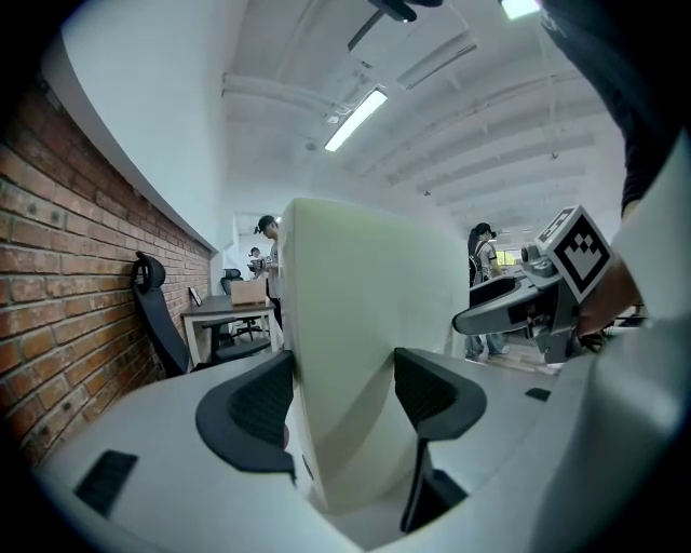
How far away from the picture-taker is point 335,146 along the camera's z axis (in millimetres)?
2053

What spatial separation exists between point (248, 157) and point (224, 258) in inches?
73.85

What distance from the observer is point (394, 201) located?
14.652 feet

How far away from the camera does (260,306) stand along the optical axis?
137.5cm

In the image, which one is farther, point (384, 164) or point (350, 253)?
point (384, 164)

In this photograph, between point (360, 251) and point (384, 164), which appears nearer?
point (360, 251)

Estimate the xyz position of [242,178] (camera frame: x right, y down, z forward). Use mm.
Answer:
(-1805, -1693, 2389)

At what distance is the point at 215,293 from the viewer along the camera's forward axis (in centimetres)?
212.2

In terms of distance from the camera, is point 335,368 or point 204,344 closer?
point 335,368

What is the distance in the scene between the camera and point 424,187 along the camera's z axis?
436.8cm

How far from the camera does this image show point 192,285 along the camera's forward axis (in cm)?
130.3

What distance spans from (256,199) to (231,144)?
1.036m

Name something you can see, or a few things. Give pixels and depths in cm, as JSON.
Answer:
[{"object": "slab", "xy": [366, 324], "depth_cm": 9.4}]

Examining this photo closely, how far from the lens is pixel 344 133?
5.855 feet

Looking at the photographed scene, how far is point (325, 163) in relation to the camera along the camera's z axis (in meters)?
3.262

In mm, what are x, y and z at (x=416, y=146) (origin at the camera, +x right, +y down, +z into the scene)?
(1493, -2641, 2709)

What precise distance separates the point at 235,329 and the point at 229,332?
20.0cm

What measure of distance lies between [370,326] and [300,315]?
4.2 centimetres
